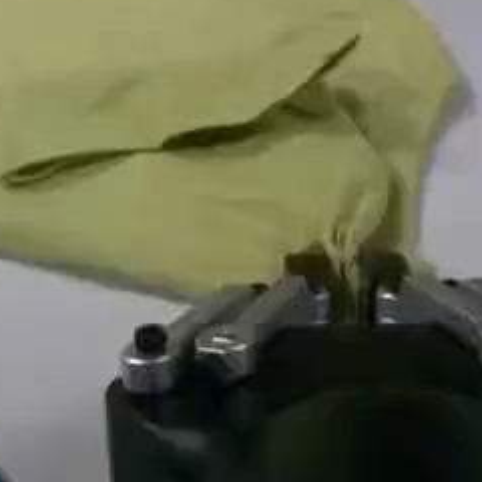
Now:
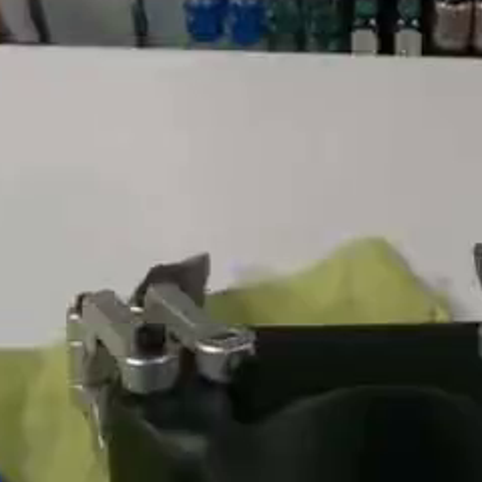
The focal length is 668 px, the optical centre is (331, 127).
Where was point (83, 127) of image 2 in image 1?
out of view
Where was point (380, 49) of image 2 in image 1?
out of view
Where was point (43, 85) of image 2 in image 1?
out of view
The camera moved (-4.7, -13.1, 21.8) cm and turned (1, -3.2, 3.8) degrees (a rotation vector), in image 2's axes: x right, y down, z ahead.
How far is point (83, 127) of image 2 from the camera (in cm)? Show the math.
Match in image 1: out of view, so can't triangulate
Estimated depth ≈ 32.0 cm
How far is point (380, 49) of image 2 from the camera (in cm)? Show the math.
Match in image 1: out of view, so can't triangulate
Estimated depth ≈ 117.1 cm
